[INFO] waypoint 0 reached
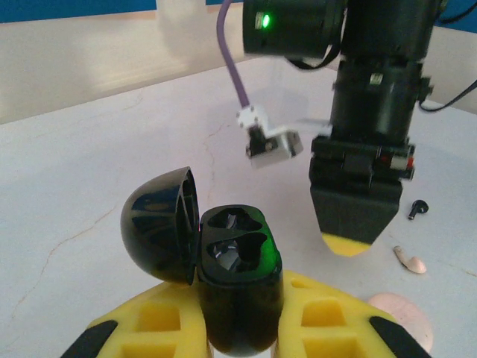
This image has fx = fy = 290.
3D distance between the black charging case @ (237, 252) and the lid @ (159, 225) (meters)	0.022
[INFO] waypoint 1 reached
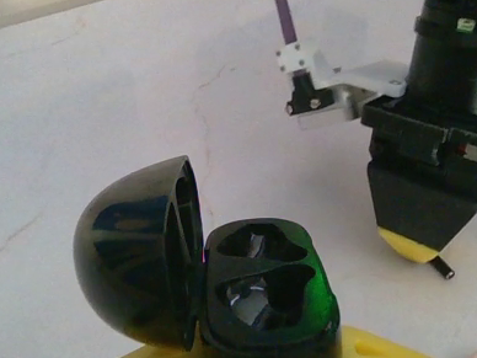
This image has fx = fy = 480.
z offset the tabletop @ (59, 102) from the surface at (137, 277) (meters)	0.351
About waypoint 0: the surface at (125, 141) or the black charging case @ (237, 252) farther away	surface at (125, 141)
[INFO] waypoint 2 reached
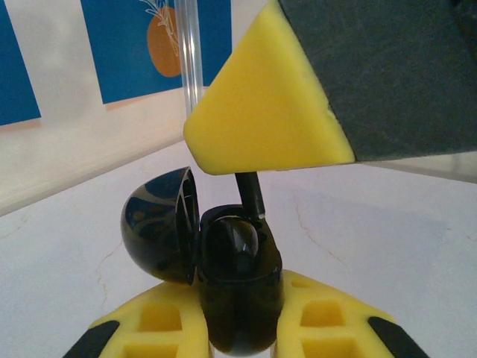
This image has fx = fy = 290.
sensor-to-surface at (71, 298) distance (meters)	0.303
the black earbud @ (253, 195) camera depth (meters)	0.081
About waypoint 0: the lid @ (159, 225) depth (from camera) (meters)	0.066
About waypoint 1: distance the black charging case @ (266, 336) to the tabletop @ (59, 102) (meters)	0.392
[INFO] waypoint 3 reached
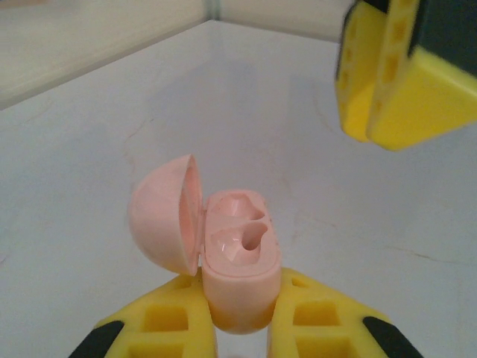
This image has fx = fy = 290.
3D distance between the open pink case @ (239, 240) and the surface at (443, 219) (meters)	0.271
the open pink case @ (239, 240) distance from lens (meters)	0.083
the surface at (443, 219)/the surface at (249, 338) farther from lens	surface at (443, 219)
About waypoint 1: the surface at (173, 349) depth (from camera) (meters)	0.068
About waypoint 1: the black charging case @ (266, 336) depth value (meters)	0.064
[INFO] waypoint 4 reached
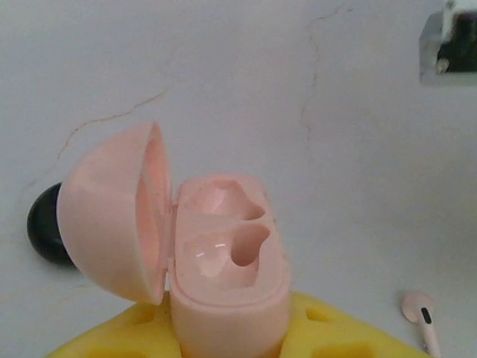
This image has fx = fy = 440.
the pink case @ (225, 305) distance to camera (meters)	0.066
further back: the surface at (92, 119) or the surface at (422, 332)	surface at (92, 119)
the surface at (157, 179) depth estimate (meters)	0.091
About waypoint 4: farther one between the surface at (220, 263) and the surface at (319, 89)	surface at (319, 89)
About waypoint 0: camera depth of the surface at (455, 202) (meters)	0.357
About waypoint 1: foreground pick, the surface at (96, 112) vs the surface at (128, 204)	surface at (128, 204)
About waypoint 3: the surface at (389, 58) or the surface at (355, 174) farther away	surface at (355, 174)
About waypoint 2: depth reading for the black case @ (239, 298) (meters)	0.061
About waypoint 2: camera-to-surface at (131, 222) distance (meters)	0.065
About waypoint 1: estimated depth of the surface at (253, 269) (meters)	0.079
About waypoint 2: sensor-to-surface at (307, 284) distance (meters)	0.075
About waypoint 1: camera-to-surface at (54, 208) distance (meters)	0.320
